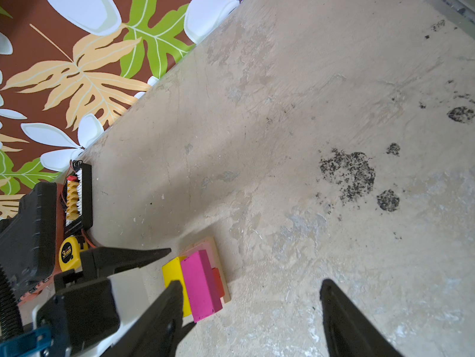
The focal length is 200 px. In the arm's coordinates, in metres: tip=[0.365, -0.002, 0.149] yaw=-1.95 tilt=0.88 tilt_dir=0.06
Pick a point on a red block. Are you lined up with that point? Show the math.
Red block: at (218, 283)
Spot straight below the gripper: (308, 265)
Error right in the image ≈ -0.100 m
Error up in the image ≈ -0.019 m
Image right, in the arm's axes = (cos(yaw), sin(yaw)) = (cos(-1.95), sin(-1.95)) = (-0.370, -0.929)
Image up, in the arm's axes = (-sin(yaw), cos(yaw)) = (0.929, -0.370)
Move = error right × image right + error up × image up = -0.100 × (-0.370, -0.929) + (-0.019) × (0.929, -0.370) = (0.019, 0.100) m
Target = tip + move = (0.365, -0.002) + (0.019, 0.100) = (0.384, 0.098) m
Distance to move = √(0.019² + 0.100²) = 0.102 m
Lined up (within 0.02 m)? 0.102 ≥ 0.02, so no
